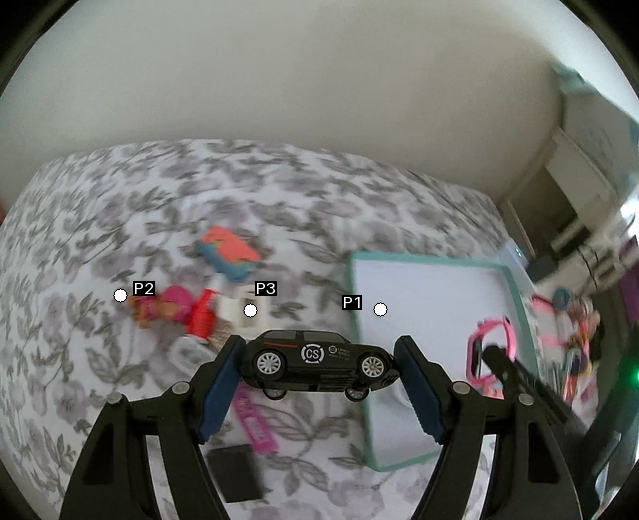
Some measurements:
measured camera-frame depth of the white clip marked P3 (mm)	223
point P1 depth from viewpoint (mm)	272
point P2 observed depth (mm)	220
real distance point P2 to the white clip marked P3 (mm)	169
